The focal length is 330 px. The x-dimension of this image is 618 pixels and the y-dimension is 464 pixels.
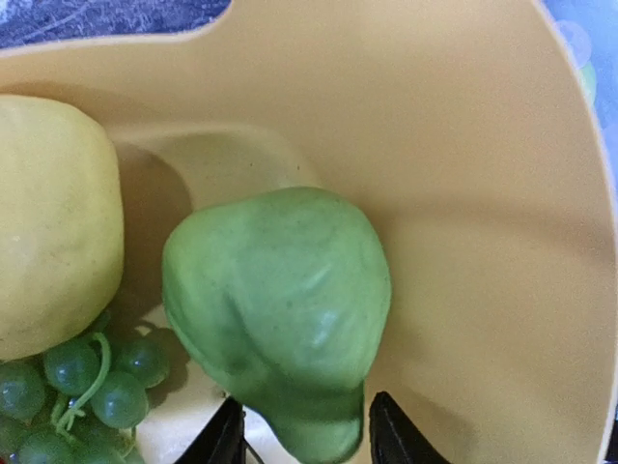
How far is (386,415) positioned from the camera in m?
0.076

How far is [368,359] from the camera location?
0.259 ft

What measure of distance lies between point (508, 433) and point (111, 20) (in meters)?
0.225

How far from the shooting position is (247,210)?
0.082 metres

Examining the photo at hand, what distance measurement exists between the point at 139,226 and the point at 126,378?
0.190ft

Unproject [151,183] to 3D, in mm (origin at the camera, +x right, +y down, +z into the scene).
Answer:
(-59, -20, 122)

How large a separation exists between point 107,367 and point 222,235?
0.186ft

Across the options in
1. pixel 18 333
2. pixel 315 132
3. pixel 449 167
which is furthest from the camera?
pixel 315 132

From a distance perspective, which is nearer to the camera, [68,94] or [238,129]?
[68,94]

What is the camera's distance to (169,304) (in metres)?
0.081

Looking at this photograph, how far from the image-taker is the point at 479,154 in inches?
2.76

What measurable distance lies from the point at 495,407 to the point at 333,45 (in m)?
0.108

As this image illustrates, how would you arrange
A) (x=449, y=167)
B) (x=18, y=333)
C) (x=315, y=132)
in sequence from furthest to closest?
(x=315, y=132) → (x=449, y=167) → (x=18, y=333)

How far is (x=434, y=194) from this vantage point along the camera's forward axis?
8.5 centimetres

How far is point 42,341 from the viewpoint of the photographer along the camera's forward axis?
2.44 inches

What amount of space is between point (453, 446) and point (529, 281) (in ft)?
0.195

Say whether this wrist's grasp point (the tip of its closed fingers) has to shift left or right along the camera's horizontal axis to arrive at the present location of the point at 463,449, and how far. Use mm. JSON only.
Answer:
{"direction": "right", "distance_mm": 48}

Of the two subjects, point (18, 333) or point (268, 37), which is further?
point (268, 37)

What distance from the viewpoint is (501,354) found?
2.73 inches

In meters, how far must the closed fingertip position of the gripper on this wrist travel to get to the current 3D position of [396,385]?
0.034

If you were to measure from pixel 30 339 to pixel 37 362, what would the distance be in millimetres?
29

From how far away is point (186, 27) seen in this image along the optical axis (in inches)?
5.37

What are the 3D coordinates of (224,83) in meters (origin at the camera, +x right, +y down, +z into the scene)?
(-0.025, -0.049, 0.099)

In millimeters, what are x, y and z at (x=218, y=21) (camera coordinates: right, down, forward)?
(-21, -55, 73)

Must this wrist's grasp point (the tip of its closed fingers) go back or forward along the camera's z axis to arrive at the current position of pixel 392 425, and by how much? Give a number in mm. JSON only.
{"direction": "back", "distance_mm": 21}

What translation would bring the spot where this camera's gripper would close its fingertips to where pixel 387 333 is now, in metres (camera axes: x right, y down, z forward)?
(0.028, -0.019, 0.016)
